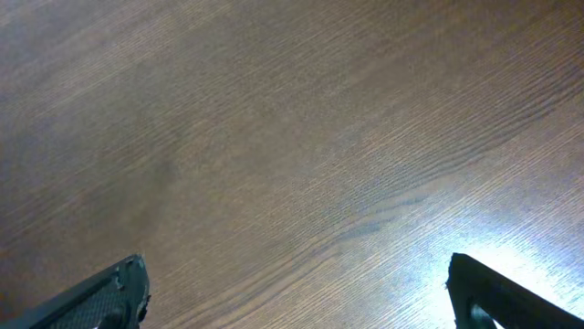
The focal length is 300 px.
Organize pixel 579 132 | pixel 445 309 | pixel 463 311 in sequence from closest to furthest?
pixel 463 311, pixel 445 309, pixel 579 132

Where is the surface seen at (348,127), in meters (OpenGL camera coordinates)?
(0.059, 0.036, -0.297)

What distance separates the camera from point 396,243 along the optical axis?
0.28 metres

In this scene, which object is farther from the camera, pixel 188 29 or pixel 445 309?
pixel 188 29

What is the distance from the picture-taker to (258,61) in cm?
30.9

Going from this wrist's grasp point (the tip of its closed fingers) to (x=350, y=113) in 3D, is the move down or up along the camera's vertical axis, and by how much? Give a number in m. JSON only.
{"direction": "up", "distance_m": 0.085}

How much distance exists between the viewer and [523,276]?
276 millimetres

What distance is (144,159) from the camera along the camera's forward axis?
29.3 centimetres

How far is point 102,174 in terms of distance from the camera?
0.29 m

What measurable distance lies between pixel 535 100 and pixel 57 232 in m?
0.50

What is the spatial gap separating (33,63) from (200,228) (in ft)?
0.82

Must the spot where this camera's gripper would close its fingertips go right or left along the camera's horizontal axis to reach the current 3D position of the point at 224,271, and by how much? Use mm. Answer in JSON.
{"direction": "left", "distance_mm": 61}

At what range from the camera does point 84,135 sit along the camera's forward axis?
29.7cm

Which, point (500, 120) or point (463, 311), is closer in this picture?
point (463, 311)

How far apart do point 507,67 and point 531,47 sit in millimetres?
36

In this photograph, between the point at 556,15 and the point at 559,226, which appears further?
the point at 556,15

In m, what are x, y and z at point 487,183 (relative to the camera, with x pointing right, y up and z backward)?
(0.195, -0.019, -0.289)

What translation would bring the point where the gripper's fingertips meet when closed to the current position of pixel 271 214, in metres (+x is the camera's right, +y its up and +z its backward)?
(-0.017, -0.014, -0.190)

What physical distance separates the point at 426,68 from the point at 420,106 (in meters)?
0.04

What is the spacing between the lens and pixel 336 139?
0.30 m

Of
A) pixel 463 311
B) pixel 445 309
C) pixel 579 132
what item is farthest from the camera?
pixel 579 132

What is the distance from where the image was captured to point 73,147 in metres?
0.29

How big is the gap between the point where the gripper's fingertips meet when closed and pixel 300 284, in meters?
0.20

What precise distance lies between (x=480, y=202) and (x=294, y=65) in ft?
0.75

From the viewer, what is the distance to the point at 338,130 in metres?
0.30

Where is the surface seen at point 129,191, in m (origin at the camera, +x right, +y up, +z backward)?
(-0.157, -0.027, -0.289)

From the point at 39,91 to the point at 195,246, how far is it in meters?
0.23
